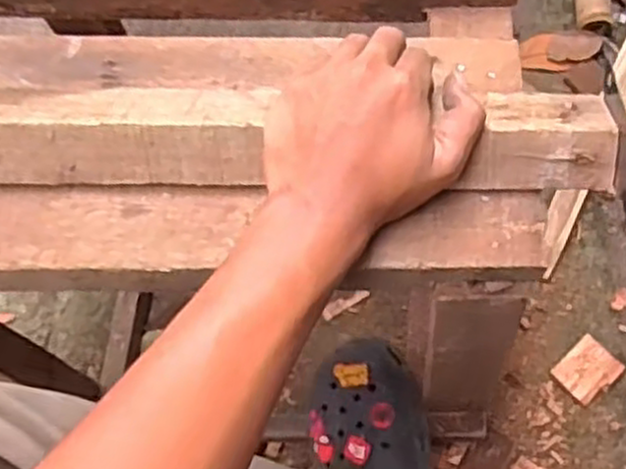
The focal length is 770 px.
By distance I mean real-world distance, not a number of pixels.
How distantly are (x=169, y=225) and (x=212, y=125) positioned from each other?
0.064m

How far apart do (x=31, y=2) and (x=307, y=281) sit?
0.332 meters

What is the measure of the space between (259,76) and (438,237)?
161 mm

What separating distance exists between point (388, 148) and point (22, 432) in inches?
8.46

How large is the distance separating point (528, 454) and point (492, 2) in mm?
480

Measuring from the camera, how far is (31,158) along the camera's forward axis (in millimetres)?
459

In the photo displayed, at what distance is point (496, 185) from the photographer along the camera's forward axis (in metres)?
0.435

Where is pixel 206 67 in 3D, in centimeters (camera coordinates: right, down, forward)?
(-6.6, -10.8, 50.8)

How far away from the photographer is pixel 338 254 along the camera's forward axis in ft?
1.269

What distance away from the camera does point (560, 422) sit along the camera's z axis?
79.8 centimetres

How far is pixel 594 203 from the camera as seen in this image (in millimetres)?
901

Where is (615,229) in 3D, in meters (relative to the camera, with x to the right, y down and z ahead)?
(0.362, -0.006, 0.883)

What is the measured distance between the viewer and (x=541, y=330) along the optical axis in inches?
33.24

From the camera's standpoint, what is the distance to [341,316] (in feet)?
2.883

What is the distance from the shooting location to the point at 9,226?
1.540 feet

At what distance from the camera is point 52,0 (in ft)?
1.867

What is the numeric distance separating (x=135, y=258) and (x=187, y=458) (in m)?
0.167

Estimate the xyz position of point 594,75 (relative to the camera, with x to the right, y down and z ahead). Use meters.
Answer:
(0.376, -0.213, 0.980)
